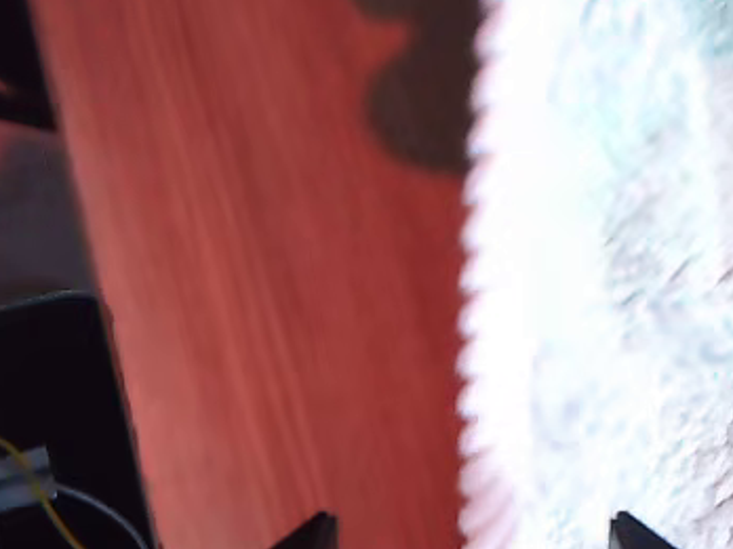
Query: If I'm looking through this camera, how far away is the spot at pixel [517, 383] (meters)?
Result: approximately 0.165 m
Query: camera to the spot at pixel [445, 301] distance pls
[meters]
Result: approximately 0.181 m
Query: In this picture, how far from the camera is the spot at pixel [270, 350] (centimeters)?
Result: approximately 17.6 cm
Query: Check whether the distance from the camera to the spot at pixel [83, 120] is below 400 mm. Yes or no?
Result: yes
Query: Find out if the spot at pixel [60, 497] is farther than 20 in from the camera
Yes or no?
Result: yes
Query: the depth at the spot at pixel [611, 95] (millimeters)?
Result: approximately 187 mm
